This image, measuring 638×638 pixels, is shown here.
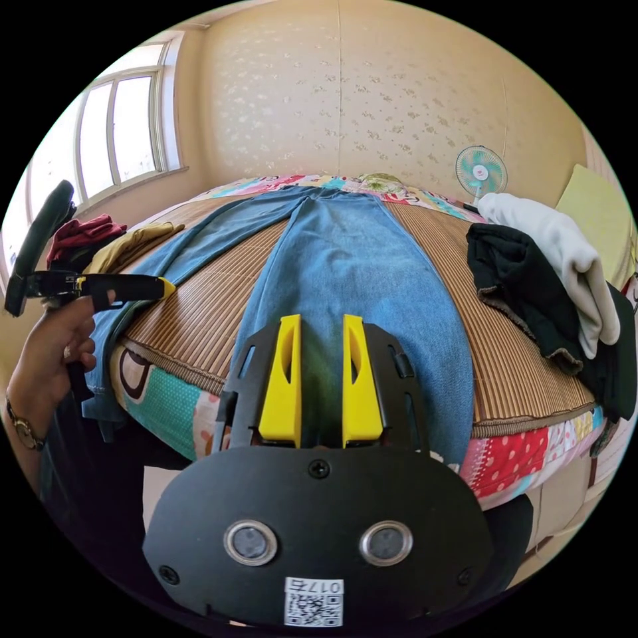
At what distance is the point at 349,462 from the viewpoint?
0.046 meters

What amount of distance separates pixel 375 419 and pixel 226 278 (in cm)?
22.7

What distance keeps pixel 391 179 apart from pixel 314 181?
47.4 cm

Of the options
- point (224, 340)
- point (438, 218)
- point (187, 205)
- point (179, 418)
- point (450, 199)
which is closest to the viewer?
point (179, 418)

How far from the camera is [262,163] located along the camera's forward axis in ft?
3.592

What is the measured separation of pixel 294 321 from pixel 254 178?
5.364ft

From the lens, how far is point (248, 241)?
295 millimetres

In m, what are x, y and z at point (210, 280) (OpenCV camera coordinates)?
(-0.143, -0.058, 0.211)

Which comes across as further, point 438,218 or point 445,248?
point 438,218

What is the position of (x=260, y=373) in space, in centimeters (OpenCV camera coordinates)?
(-2.8, 2.2, 8.1)

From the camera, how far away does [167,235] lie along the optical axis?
13.61 inches

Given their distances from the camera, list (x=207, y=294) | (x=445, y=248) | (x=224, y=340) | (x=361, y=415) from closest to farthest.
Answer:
(x=361, y=415)
(x=224, y=340)
(x=207, y=294)
(x=445, y=248)

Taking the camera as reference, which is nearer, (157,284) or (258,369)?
(258,369)

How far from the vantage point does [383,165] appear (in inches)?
38.28

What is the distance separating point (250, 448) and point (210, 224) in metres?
0.463

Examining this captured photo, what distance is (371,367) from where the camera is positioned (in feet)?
0.277

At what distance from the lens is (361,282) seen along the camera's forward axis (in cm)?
19.2

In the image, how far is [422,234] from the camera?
0.353 metres

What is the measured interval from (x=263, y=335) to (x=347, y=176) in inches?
57.68

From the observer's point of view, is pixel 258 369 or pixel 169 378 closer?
pixel 258 369

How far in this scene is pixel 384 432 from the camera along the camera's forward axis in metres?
0.061

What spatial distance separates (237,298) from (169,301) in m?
0.096

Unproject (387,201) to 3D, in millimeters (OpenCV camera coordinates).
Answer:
(257, -479, 604)
